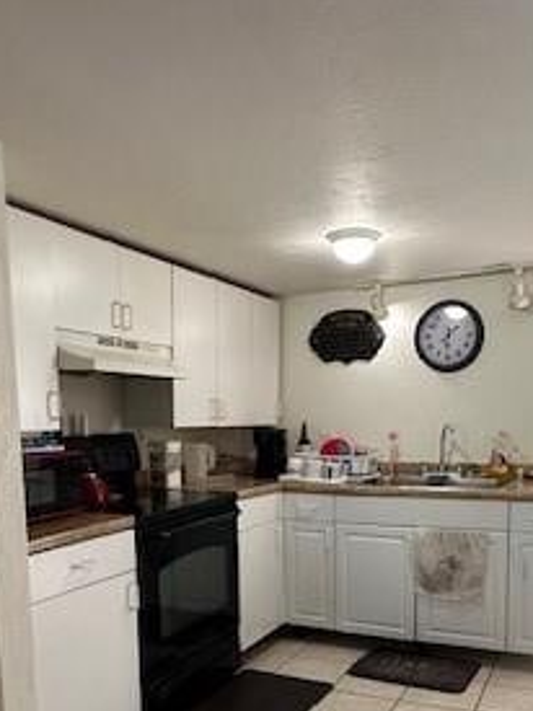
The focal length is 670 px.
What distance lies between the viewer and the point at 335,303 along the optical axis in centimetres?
412

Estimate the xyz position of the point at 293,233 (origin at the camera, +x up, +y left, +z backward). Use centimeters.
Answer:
(45, -12, -294)

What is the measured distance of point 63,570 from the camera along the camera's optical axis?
6.78 feet

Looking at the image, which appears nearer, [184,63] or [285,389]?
[184,63]

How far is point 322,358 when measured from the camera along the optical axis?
13.6ft

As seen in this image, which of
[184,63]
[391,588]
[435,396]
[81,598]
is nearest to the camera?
[184,63]

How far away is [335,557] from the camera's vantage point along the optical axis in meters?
3.36

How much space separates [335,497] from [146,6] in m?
2.46

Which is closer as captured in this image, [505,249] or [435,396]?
[505,249]

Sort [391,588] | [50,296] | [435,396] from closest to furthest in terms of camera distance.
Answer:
1. [50,296]
2. [391,588]
3. [435,396]

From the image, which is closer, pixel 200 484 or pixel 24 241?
pixel 24 241

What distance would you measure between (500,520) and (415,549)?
1.44 ft

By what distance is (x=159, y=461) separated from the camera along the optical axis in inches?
128

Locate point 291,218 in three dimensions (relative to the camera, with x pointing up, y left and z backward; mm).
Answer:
(471, -106, -2729)

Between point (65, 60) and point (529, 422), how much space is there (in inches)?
112

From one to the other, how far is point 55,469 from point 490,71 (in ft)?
5.72

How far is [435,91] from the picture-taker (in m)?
1.73

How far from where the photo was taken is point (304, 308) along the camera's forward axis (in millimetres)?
4237

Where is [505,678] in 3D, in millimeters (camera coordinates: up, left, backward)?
(-1533, -1137, -2845)

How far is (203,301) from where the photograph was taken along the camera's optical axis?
3510mm

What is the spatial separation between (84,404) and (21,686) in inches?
61.7

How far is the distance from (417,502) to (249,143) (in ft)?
6.19

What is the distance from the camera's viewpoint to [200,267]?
139 inches
